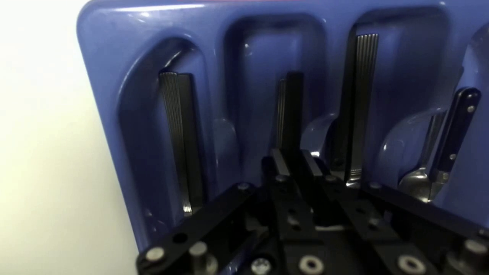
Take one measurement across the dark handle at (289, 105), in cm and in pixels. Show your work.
Real span ≈ 4.8 cm
Edge pixels: (287, 150), (291, 72)
Span in the image = sqrt((291 - 287)^2 + (150 - 72)^2) = 78 px
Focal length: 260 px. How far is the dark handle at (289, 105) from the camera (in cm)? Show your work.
Depth = focal length * real span / span in the image = 260 * 4.8 / 78 = 16.0 cm
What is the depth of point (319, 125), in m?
0.182
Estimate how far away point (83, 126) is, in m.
0.212
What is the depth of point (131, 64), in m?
0.152
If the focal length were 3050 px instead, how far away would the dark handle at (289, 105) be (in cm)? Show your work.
Depth = focal length * real span / span in the image = 3050 * 4.8 / 78 = 187.7 cm
